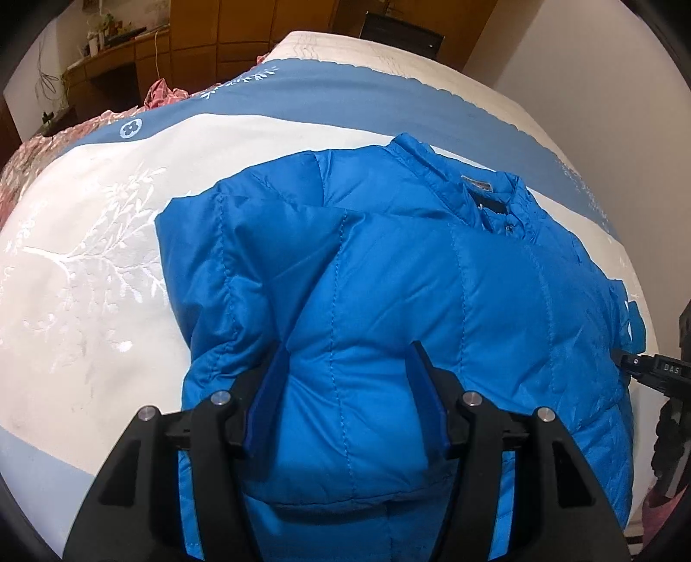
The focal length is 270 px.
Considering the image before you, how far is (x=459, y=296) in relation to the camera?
0.401ft

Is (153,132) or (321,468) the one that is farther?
(153,132)

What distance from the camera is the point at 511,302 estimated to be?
0.125 meters

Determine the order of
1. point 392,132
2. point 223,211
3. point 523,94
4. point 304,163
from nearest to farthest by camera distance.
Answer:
point 223,211 → point 304,163 → point 392,132 → point 523,94

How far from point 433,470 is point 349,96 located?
1.307 feet

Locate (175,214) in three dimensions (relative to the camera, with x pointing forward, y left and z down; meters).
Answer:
(0.111, 0.087, -0.037)

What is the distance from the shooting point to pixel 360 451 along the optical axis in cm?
8.7

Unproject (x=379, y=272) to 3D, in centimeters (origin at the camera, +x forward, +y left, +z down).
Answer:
(12.3, -1.6, -0.7)

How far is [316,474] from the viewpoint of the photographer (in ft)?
0.269

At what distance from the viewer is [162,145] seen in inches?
7.66

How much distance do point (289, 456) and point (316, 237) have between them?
9.6 centimetres

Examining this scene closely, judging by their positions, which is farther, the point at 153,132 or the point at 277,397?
the point at 153,132

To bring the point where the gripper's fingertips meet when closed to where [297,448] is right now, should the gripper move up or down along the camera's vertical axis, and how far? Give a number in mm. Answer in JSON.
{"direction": "down", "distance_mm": 27}

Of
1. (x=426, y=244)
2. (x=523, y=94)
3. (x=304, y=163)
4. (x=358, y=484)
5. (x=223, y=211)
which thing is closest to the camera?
(x=358, y=484)

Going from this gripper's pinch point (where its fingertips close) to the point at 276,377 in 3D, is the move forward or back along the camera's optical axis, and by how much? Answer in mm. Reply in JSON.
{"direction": "back", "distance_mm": 36}

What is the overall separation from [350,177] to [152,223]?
154 millimetres

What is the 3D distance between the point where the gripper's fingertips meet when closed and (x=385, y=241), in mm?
61

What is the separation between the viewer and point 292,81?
0.958ft

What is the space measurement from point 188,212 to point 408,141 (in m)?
0.204

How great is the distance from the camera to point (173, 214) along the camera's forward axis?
112 mm

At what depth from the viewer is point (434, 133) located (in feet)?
0.984

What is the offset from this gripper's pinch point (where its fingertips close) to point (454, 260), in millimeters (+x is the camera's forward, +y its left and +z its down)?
(0, -57, -48)

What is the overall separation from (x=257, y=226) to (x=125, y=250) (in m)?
0.127

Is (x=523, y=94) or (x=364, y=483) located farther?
(x=523, y=94)

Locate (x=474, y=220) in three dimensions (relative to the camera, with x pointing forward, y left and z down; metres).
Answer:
(0.202, -0.110, -0.056)

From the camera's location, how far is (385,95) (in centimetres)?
32.9

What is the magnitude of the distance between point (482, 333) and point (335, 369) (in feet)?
0.245
